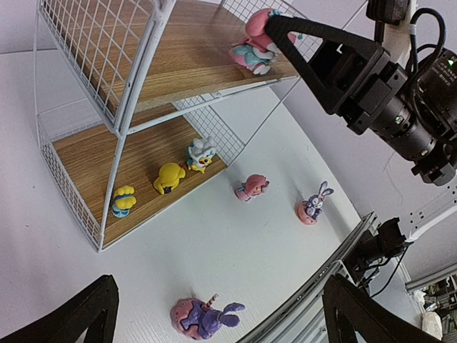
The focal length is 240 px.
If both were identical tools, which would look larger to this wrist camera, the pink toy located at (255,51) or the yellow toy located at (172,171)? The pink toy.
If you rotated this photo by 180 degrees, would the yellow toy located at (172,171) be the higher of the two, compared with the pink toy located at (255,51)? Yes.
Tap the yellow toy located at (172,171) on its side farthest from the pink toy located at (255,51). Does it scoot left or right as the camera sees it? Right.
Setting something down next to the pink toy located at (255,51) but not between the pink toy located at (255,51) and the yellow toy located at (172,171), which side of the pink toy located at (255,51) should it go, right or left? Right.
